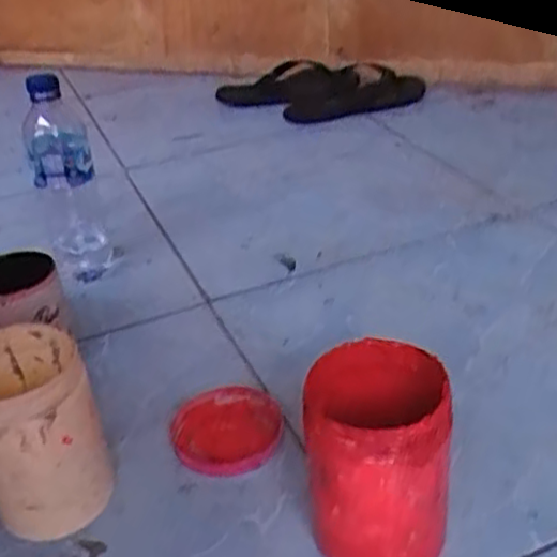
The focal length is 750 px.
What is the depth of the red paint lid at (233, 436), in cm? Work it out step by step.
Edges: (169, 431), (282, 431)
True size ~ 9.4 cm
Apparent size = 282 - 169 = 113 px
Depth = focal length * true size / apparent size = 750 * 9.4 / 113 = 62.4 cm
